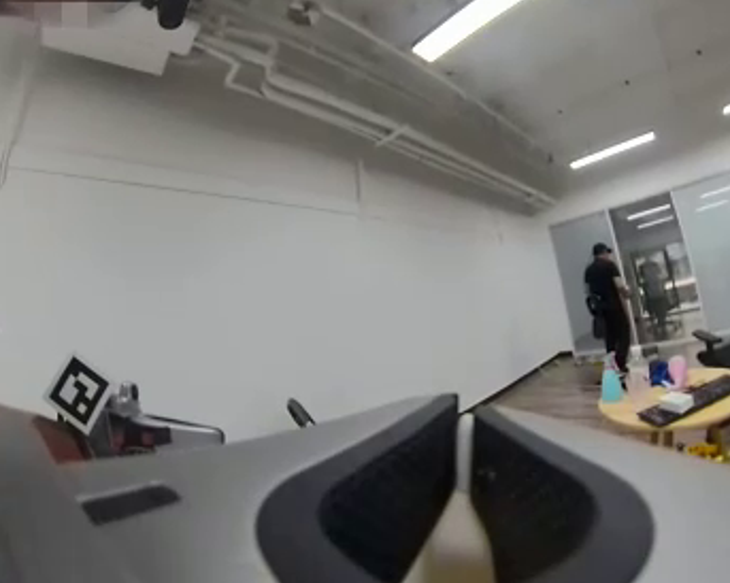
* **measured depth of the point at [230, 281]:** 222 cm
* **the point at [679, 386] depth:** 82 cm
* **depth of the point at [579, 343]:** 456 cm
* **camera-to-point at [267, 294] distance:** 236 cm
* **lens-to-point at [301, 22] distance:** 150 cm
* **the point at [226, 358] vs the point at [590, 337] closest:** the point at [226, 358]
